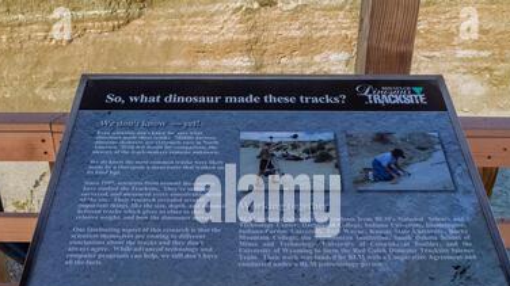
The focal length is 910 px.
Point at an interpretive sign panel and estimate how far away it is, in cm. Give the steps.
Location: (265, 198)
Edges: (49, 198), (488, 206)
Size in pixels = √((488 − 49)² + (206 − 198)²) = 439 px
Physical size ≈ 91.0 cm
Distance from the camera = focal length × physical size / size in pixels = 910 × 91.0 / 439 = 188.6 cm
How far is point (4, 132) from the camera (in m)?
2.231
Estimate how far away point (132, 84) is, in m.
2.093
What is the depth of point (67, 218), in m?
1.864
